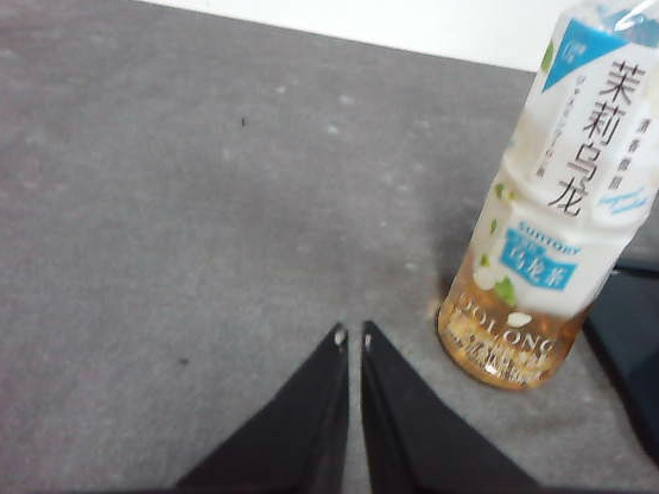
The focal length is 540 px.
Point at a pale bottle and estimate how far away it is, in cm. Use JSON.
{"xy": [561, 187], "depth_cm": 21.0}
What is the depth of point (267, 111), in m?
0.48
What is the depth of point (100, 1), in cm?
62.9
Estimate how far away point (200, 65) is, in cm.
53.3
